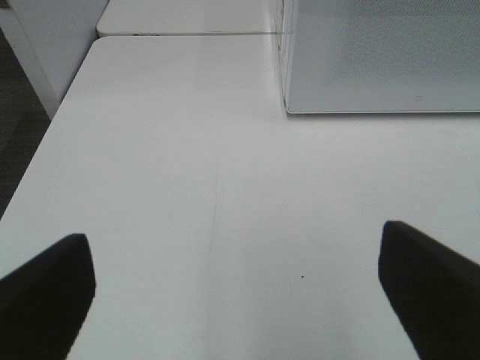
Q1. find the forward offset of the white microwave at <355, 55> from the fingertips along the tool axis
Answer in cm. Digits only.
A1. 37.2

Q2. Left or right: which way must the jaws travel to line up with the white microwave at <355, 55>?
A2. right

